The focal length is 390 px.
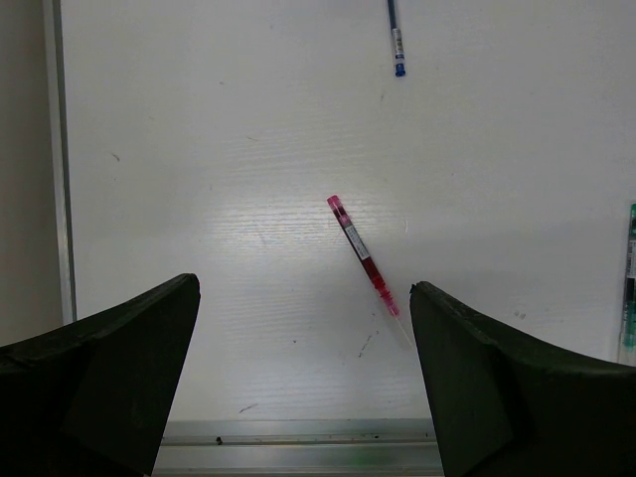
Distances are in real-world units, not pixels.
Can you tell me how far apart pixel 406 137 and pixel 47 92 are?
0.333m

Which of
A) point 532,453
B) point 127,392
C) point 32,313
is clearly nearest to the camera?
point 532,453

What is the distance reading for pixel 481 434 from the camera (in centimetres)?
8.4

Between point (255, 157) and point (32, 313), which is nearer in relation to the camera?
point (255, 157)

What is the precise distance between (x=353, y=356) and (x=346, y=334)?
0.019 meters

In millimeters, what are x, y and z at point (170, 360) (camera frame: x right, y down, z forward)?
(-47, 37, 123)

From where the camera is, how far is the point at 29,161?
361mm

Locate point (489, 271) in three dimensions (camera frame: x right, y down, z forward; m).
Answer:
(0.139, 0.024, 0.316)

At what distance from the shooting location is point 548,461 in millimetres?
64

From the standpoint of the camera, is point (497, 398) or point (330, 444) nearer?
point (497, 398)

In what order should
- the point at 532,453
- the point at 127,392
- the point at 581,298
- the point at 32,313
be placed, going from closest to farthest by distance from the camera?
the point at 532,453
the point at 127,392
the point at 581,298
the point at 32,313

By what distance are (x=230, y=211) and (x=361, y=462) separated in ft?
0.792

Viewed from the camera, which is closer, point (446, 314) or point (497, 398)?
point (497, 398)

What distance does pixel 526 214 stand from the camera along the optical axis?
313 millimetres

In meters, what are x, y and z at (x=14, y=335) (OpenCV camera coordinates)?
(-0.270, 0.083, 0.343)

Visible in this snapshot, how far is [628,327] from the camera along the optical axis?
30.3 cm

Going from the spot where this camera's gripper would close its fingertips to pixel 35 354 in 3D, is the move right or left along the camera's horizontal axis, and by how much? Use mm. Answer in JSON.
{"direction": "left", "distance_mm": 47}

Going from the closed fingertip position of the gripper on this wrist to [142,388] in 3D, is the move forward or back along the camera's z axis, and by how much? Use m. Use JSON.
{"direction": "back", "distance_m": 0.045}

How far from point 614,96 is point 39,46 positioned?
50.5cm

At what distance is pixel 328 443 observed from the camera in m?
0.330

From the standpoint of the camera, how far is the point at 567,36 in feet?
1.017

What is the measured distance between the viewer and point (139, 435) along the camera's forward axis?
0.337ft

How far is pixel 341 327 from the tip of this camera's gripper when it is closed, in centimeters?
18.9

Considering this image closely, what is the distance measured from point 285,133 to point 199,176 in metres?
0.085

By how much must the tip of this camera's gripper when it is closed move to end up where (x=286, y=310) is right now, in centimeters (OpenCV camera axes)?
(-2.1, 4.2, 18.4)

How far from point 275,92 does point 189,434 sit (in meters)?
0.309

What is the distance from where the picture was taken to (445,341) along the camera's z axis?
10.7 centimetres
